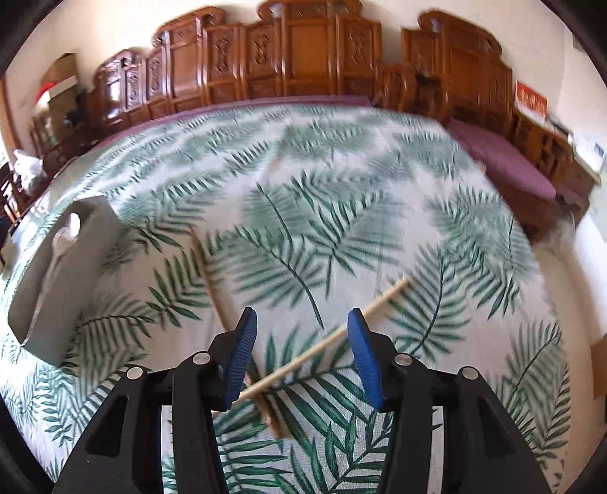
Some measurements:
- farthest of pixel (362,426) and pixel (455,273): pixel (455,273)
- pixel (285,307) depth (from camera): 16.8 cm
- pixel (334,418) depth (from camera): 11.8 cm
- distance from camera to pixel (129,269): 19.5 cm
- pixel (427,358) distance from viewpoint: 13.7 cm
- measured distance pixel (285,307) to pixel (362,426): 10.0 cm
